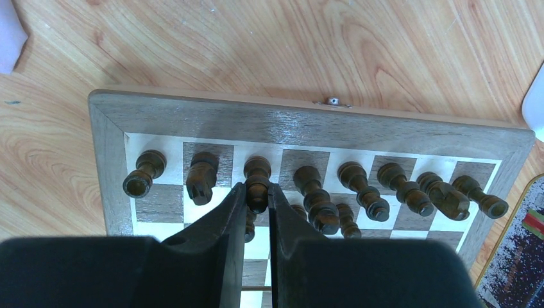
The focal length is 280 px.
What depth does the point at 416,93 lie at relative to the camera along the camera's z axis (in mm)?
192

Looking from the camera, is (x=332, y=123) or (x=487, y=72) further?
(x=487, y=72)

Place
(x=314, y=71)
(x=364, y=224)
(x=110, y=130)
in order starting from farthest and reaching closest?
(x=364, y=224) > (x=314, y=71) > (x=110, y=130)

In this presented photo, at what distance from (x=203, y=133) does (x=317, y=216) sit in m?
0.081

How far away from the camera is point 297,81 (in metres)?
0.181

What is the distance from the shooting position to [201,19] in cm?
16.2

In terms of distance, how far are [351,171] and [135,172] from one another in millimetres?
125

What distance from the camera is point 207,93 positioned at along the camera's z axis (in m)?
0.172

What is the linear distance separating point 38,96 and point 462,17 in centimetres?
27.2

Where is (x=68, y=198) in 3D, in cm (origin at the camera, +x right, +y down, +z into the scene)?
(-14.7, 3.4, 20.1)

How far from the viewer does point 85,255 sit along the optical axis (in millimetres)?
32

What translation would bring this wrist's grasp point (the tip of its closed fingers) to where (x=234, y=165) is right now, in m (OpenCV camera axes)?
(-0.016, -0.011, 0.025)

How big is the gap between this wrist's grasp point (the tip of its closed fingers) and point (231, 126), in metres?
0.041

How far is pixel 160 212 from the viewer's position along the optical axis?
182mm

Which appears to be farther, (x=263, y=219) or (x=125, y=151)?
(x=263, y=219)

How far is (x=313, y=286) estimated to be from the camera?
1.20 inches

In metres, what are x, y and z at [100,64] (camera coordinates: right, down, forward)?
(-0.103, -0.053, 0.166)

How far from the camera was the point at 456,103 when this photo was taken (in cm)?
19.9

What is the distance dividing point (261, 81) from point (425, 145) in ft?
0.382

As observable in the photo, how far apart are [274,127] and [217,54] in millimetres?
58

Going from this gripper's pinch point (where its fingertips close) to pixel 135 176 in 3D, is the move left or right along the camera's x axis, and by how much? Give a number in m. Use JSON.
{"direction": "left", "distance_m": 0.062}

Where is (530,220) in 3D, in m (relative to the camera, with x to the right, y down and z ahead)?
(0.221, 0.057, 0.231)

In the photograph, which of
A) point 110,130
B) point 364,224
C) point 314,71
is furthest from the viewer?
point 364,224

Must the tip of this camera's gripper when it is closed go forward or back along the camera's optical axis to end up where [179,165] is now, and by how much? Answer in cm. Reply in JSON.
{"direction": "forward", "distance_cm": 2.2}

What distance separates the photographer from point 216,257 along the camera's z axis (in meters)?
0.062

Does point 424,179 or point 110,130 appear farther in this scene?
point 424,179

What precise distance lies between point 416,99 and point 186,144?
16.0cm
